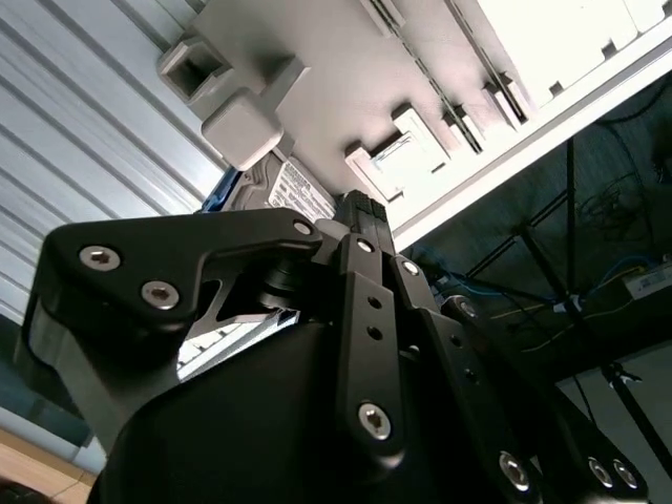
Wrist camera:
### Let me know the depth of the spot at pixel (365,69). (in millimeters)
303 millimeters

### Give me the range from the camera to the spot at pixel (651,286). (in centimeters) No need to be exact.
140 centimeters

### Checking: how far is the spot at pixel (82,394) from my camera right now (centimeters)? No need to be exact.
7 centimeters

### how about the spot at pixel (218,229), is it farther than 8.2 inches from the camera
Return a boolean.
False

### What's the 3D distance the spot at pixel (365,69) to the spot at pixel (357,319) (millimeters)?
263 millimeters

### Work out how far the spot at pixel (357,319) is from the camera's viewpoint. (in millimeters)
86 millimeters

